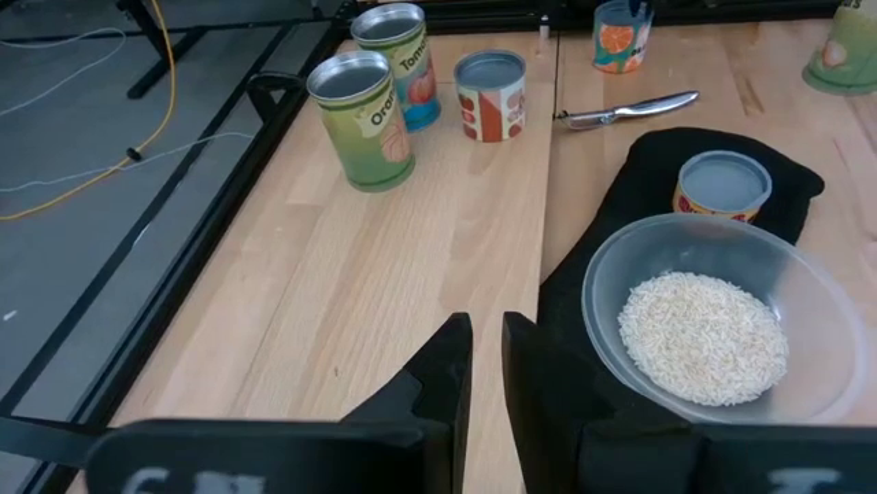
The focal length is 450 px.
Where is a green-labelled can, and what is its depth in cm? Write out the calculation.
Position in the image: (351, 89)
Endpoints: (339, 55), (396, 185)
Span in the image = sqrt((396 - 339)^2 + (185 - 55)^2) = 142 px
Real span: about 11.7 cm
Depth = focal length * real span / span in the image = 450 * 11.7 / 142 = 37.1 cm
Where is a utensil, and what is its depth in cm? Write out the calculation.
Position in the image: (585, 121)
Endpoints: (563, 122), (694, 101)
Span in the image = sqrt((694 - 563)^2 + (122 - 101)^2) = 133 px
Real span: about 14.8 cm
Depth = focal length * real span / span in the image = 450 * 14.8 / 133 = 50.1 cm
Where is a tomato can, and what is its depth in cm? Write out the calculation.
Position in the image: (488, 73)
Endpoints: (490, 50), (490, 142)
Span in the image = 142 - 50 = 92 px
Real span: about 8.3 cm
Depth = focal length * real span / span in the image = 450 * 8.3 / 92 = 40.6 cm
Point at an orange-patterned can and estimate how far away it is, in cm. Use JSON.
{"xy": [726, 185], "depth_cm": 34.7}
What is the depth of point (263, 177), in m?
0.52
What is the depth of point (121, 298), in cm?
163.9
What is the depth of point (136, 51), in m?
3.06
